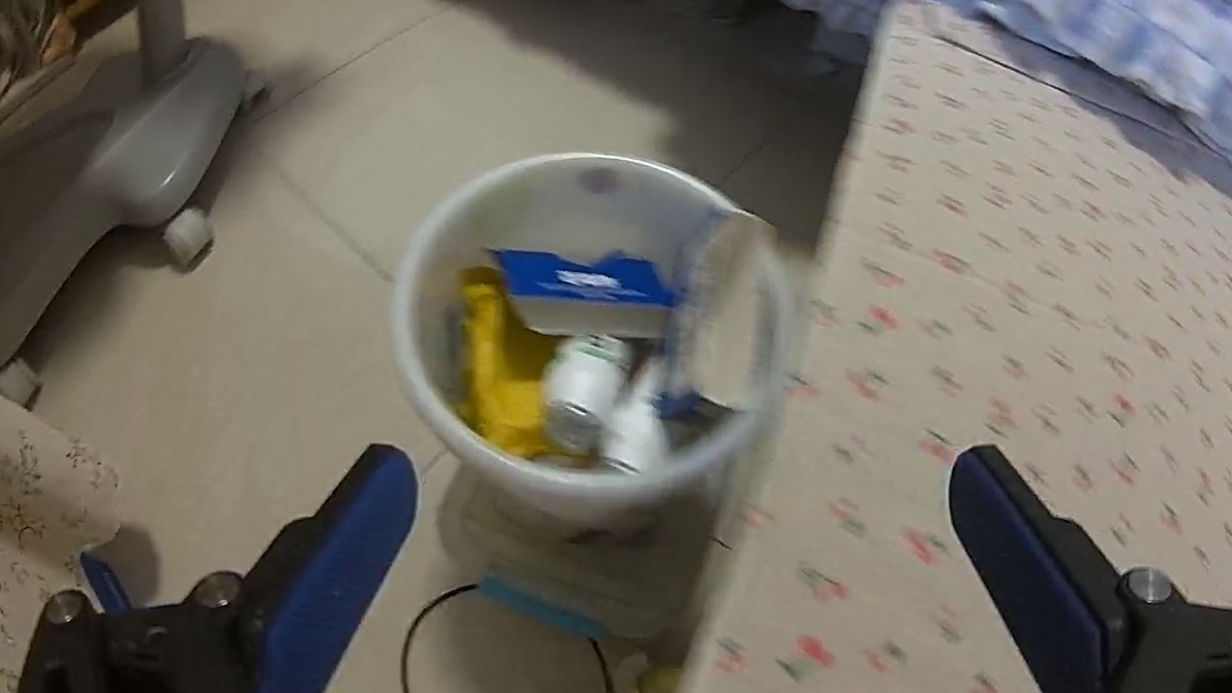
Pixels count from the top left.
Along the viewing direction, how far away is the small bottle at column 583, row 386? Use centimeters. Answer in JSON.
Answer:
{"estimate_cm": 29.1}
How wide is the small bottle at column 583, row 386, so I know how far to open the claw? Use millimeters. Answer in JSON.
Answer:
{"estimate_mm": 36}
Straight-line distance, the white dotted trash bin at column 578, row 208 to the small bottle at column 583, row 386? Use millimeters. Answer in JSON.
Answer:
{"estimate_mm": 110}
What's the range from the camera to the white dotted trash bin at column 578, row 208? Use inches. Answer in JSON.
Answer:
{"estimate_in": 14.0}
